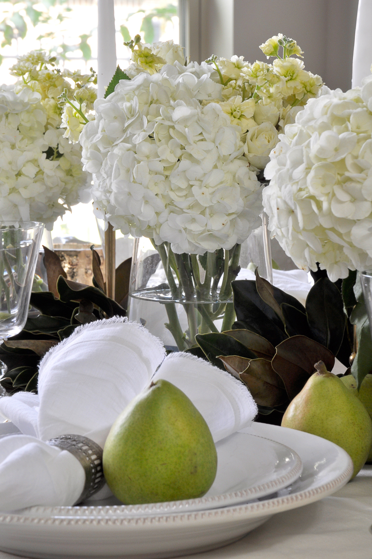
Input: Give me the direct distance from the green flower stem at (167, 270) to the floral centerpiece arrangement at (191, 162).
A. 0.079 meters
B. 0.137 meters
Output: B
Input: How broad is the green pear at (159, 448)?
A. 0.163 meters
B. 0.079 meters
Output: B
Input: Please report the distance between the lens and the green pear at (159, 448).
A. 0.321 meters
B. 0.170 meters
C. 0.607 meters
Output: C
